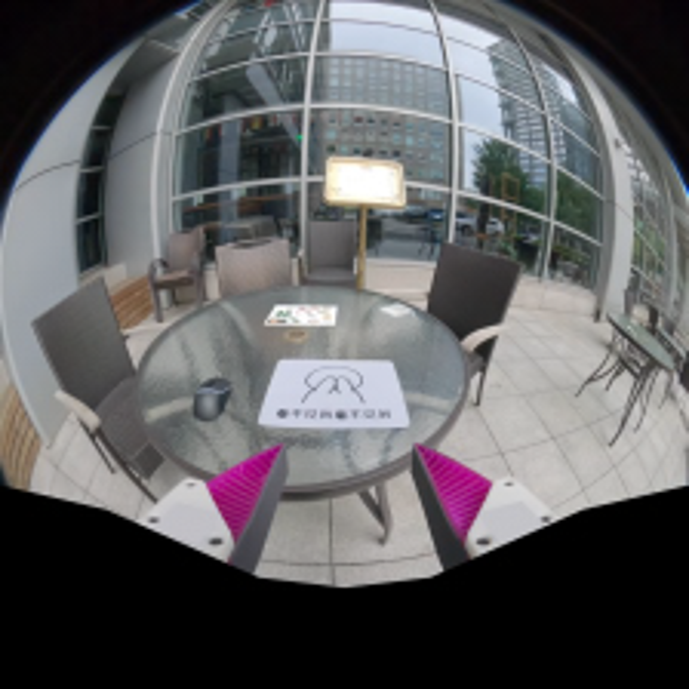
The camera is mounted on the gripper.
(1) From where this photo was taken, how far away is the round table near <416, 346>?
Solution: approximately 69 cm
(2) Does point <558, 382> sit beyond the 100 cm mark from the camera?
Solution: yes
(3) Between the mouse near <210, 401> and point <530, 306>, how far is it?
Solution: approximately 420 cm
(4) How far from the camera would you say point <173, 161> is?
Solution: approximately 228 cm
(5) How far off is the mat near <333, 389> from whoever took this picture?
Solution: approximately 53 cm
